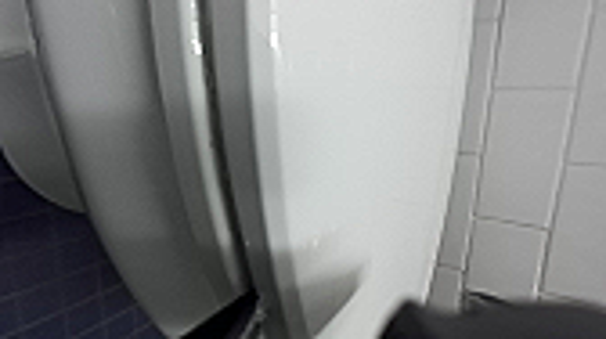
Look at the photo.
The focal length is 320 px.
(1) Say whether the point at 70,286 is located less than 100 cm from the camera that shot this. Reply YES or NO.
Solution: YES
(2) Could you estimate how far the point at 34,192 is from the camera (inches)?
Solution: The point at 34,192 sits about 16.0 in away.
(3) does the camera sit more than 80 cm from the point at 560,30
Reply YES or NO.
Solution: NO
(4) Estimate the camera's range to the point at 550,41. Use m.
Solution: The camera is 0.380 m from the point at 550,41.
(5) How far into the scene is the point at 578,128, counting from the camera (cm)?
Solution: About 38.1 cm from the camera.
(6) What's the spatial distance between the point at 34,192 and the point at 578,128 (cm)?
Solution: That's roughly 67.2 cm.
